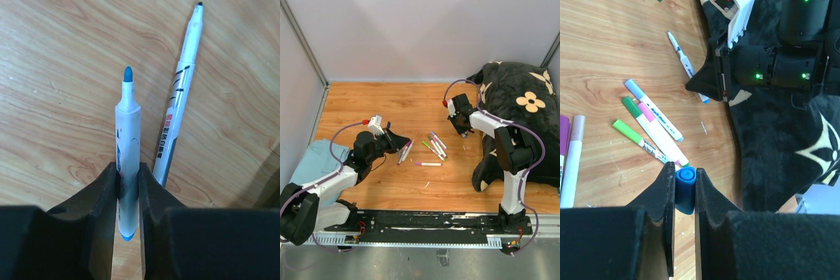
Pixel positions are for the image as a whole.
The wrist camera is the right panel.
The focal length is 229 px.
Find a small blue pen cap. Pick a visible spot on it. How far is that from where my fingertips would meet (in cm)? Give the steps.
Where the fingertips would meet: pixel (686, 170), depth ≈ 14.9 cm
Small blue pen cap: pixel (685, 192), depth ≈ 12.5 cm
Forward = object depth − fingertip depth = 12.5 − 14.9 = -2.4 cm
Right of the fingertips ≈ 0.0 cm
Down from the fingertips ≈ 0.9 cm
Distance = √(forward² + right² + down²) = √((-2.4)² + 0.0² + 0.9²) = 2.6 cm
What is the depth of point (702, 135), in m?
0.43
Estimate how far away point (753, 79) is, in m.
0.32
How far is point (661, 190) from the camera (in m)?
0.10
